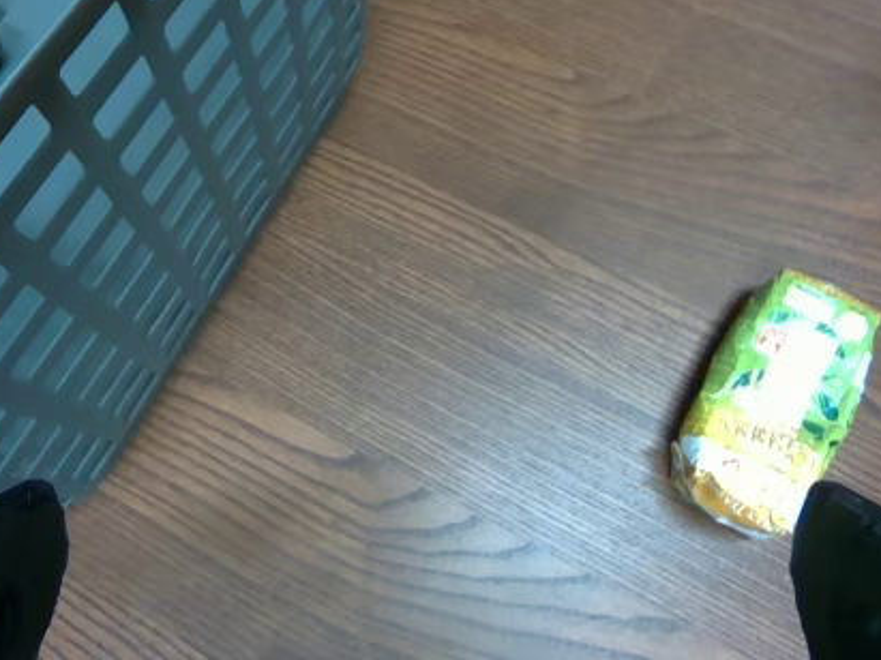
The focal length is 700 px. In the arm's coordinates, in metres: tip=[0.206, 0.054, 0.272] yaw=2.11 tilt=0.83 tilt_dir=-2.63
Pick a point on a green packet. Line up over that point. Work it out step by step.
Green packet: pixel (768, 421)
Going straight down, the gripper lands at: (397, 542)
Error right in the image ~ 0.184 m
Error up in the image ~ 0.058 m
Image right, in the arm's axes = (cos(yaw), sin(yaw)) = (cos(2.11), sin(2.11)) = (-0.513, 0.858)
Image up, in the arm's axes = (-sin(yaw), cos(yaw)) = (-0.858, -0.513)
Move = error right * image right + error up * image up = 0.184 * (-0.513, 0.858) + 0.058 * (-0.858, -0.513) = (-0.144, 0.128) m
Target = tip + move = (0.206, 0.054) + (-0.144, 0.128) = (0.062, 0.182) m
Length of the move = sqrt((-0.144)**2 + 0.128**2) = 0.193 m
Lined up before the move (within 0.02 m)? 0.193 >= 0.02, so no
